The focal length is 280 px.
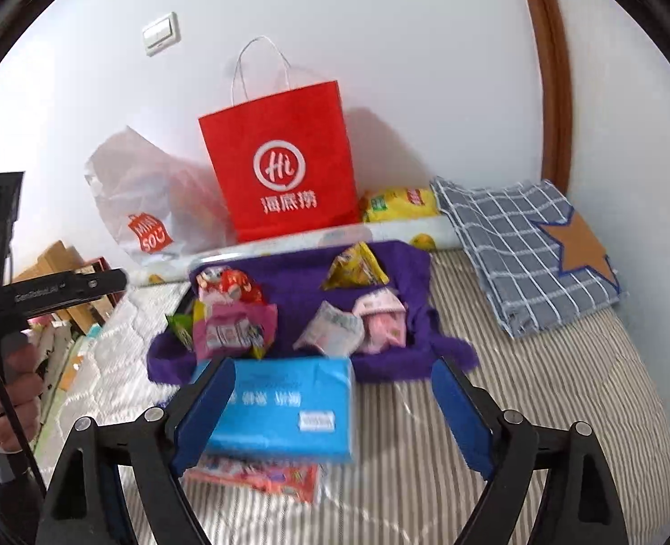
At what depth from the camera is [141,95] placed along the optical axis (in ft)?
1.33

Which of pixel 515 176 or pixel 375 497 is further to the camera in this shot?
pixel 515 176

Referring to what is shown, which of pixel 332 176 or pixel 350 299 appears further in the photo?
pixel 332 176

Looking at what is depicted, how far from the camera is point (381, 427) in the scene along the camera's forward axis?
22.2 cm

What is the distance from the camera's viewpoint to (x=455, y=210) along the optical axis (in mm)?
369

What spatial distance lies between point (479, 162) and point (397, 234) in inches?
11.51

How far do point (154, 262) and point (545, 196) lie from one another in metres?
0.76

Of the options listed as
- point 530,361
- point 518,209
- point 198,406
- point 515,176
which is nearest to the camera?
point 198,406

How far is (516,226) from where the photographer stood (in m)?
0.37

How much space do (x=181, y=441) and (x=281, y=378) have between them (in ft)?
0.53

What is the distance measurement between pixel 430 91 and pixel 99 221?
908 millimetres

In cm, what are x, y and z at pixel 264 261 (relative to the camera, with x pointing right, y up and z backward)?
(-11.0, 1.8, -42.3)

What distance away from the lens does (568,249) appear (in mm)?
318

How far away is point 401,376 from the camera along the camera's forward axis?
25.3cm

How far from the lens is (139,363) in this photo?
1.059ft

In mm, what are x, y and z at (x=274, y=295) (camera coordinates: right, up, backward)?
(-86, -33, -390)

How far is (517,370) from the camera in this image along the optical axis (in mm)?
233

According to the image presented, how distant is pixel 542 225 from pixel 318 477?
47.8cm

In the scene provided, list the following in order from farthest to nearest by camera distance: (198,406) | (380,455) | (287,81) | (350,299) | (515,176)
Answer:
(515,176)
(287,81)
(350,299)
(380,455)
(198,406)

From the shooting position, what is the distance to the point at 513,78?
377 millimetres

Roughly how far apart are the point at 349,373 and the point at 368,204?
33.5cm

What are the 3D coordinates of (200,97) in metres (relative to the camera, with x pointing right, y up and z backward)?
(-0.270, 0.357, -0.431)

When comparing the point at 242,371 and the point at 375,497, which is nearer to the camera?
the point at 375,497
